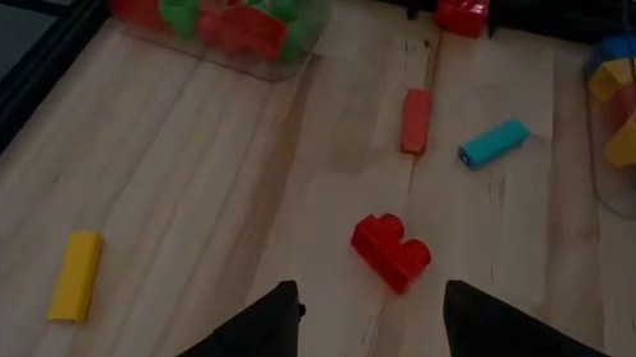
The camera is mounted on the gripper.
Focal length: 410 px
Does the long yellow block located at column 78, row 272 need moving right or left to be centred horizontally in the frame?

right

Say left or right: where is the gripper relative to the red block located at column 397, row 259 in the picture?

left

